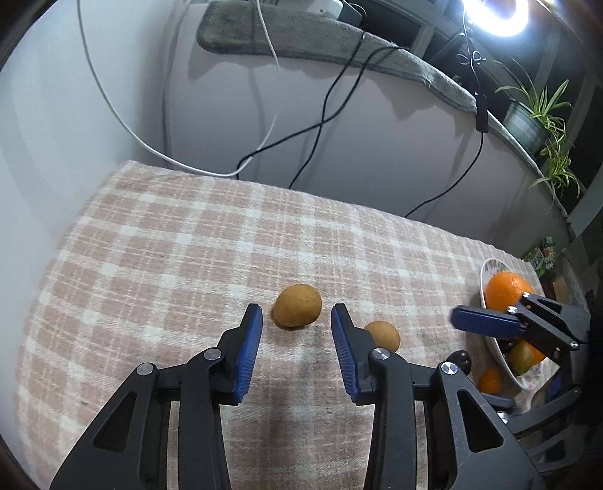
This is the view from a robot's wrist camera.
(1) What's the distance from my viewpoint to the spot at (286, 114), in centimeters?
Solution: It's 30.0 cm away.
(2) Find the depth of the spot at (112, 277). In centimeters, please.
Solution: The spot at (112, 277) sits about 12.3 cm away.
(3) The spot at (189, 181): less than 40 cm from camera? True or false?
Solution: True
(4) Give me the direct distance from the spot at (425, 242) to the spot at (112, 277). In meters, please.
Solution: Best guess: 0.311 m.
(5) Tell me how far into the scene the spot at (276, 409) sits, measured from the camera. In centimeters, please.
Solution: About 10.9 cm.
